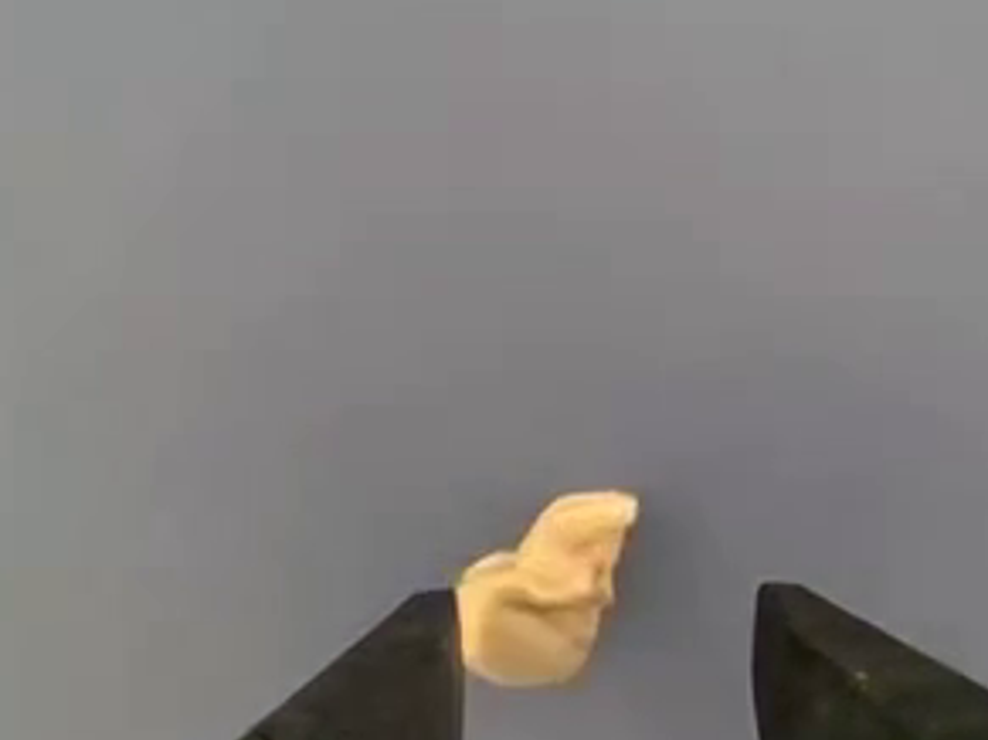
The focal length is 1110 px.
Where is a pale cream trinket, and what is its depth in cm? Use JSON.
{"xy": [544, 582], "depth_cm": 12.0}
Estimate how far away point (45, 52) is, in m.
0.125
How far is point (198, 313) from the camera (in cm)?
12.8
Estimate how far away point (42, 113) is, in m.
0.126
